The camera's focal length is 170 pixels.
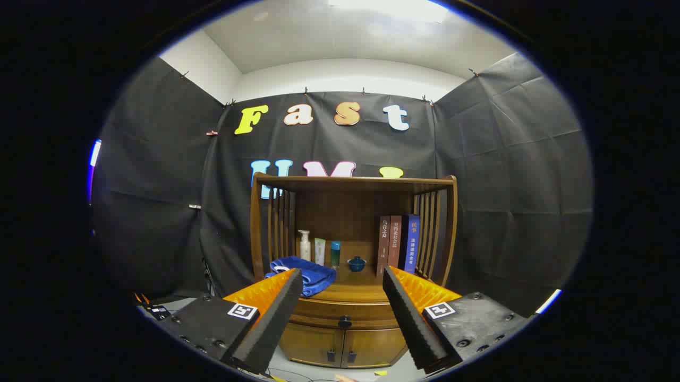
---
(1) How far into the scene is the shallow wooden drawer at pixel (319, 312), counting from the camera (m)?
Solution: approx. 0.377 m
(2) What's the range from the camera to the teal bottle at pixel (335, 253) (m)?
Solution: approx. 0.659 m
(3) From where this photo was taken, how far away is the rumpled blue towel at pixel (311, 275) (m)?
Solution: approx. 0.464 m
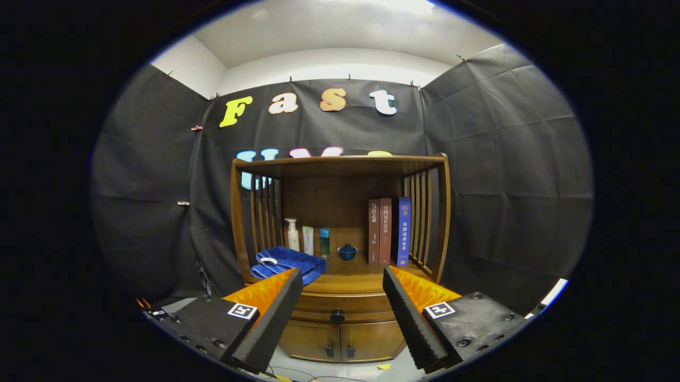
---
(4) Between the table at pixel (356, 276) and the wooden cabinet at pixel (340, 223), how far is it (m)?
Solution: approx. 0.294 m
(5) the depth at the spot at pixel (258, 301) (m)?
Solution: approx. 0.078 m
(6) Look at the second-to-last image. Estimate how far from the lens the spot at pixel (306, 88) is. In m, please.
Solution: approx. 1.340 m
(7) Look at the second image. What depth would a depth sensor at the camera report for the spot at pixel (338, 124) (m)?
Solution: approx. 1.156 m
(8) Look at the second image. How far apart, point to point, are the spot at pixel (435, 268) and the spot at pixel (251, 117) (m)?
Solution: approx. 1.552 m
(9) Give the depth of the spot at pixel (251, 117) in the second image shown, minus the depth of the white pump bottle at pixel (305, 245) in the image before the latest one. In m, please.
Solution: 0.438 m
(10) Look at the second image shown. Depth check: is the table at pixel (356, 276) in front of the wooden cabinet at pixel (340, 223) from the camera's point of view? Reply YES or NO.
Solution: YES
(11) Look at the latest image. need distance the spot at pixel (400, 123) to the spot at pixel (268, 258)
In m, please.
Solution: approx. 1.294 m
